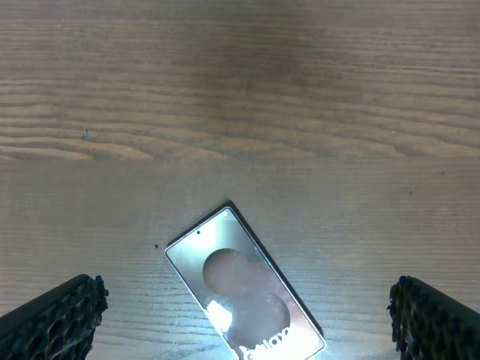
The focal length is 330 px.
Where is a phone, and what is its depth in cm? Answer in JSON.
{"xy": [262, 323], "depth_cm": 30.5}
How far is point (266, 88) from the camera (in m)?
0.323
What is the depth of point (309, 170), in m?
0.320
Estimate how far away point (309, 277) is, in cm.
31.5
